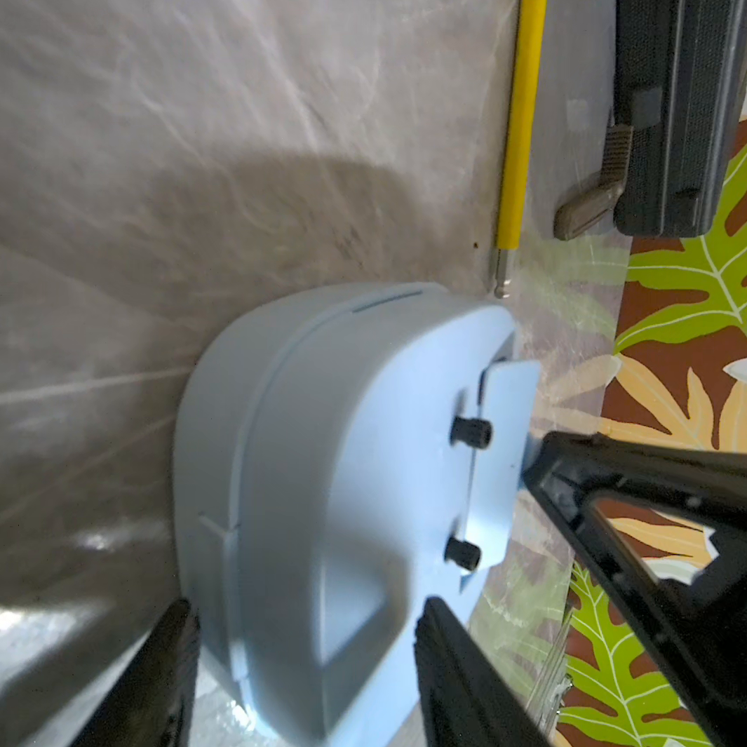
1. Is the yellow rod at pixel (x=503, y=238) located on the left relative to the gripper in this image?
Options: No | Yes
No
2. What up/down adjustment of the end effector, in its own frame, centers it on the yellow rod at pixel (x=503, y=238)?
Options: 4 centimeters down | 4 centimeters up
4 centimeters up
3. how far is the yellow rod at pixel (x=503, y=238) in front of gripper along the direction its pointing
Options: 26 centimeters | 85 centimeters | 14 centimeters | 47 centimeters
14 centimeters
